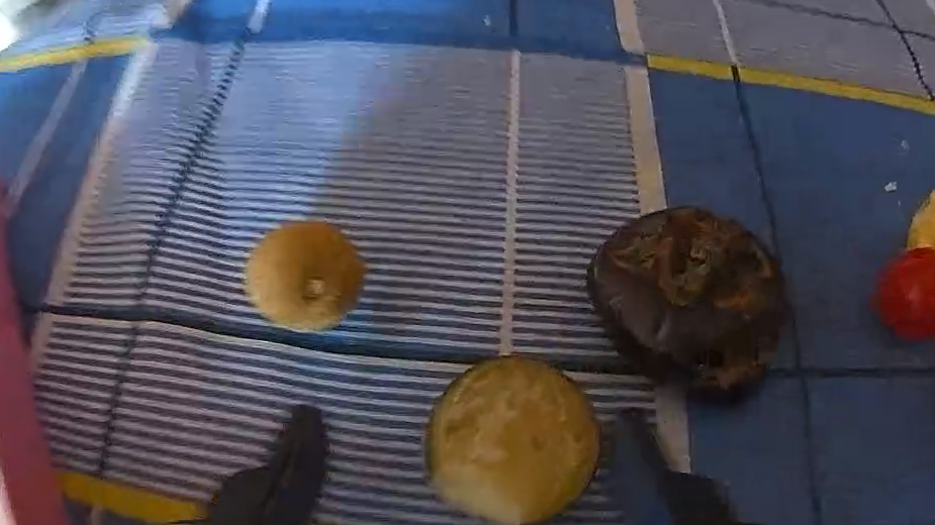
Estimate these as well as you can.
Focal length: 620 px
<question>In standard image coordinates, where y grows downward, which of the round tan fruit at (513, 440) or the small tan fruit at (304, 276) has the larger y value?
A. the round tan fruit
B. the small tan fruit</question>
<answer>A</answer>
<question>Counting items across the picture from one side, which side, right or left, should you count from for the round tan fruit at (513, 440) to be counted before the small tan fruit at (304, 276)?
A. right
B. left</question>
<answer>A</answer>
<question>If the red fruit at (918, 291) is dragged toward the small tan fruit at (304, 276), which side of the red fruit at (918, 291) leads, right or left?
A. left
B. right</question>
<answer>A</answer>
<question>If the red fruit at (918, 291) swapped spots with whatever lies at the centre of the frame, would the red fruit at (918, 291) head right or left?
A. left
B. right</question>
<answer>A</answer>
<question>Ranking the objects by how close they appear to the image's bottom edge, closest first, does the round tan fruit at (513, 440) rank above the dark wrinkled fruit at (688, 294)?
A. yes
B. no</question>
<answer>A</answer>
<question>Placing a thin print of this photo face up on a lightbox and looking down, which side would the pink-rimmed tray at (1, 319) appear on: left or right?
A. right
B. left</question>
<answer>B</answer>
